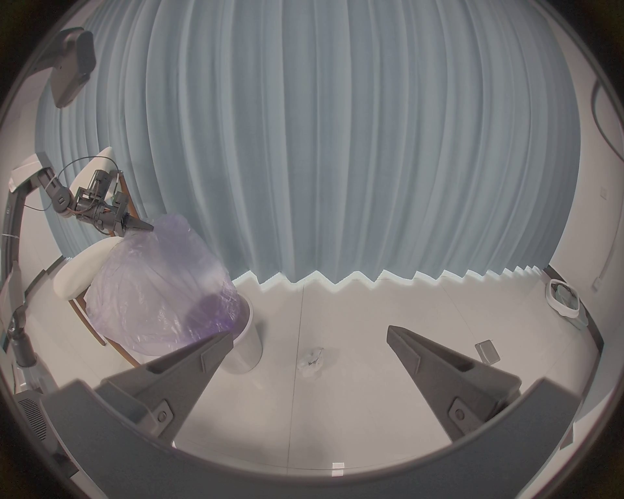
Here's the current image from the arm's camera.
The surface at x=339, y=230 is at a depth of 27 in.
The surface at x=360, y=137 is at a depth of 20 in.
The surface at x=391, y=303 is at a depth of 27 in.
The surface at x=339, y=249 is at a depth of 29 in.
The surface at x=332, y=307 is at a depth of 27 in.
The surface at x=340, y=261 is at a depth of 30 in.
